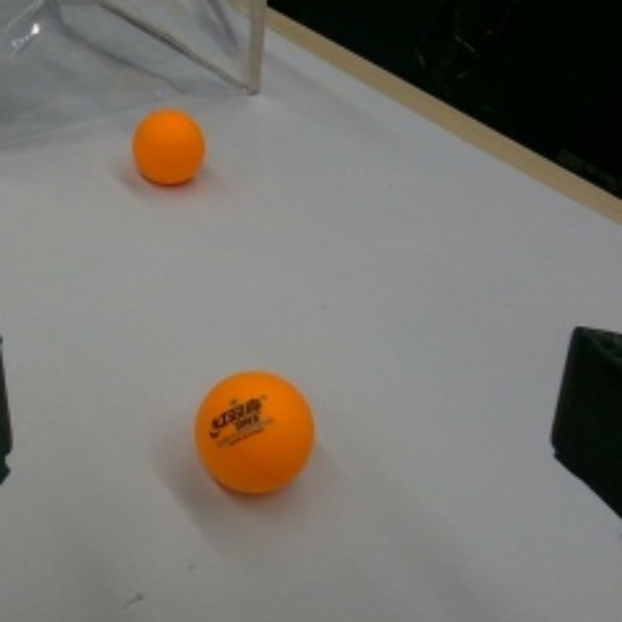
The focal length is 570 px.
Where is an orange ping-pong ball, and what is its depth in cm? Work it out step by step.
Pixel: (255, 421)
Endpoints: (253, 371), (253, 493)
Apparent size = 493 - 371 = 122 px
Actual size ≈ 3.8 cm
Distance = focal length × actual size / apparent size = 570 × 3.8 / 122 = 17.8 cm
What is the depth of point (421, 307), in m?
0.280
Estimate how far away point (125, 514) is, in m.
0.182
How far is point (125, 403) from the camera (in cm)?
21.2
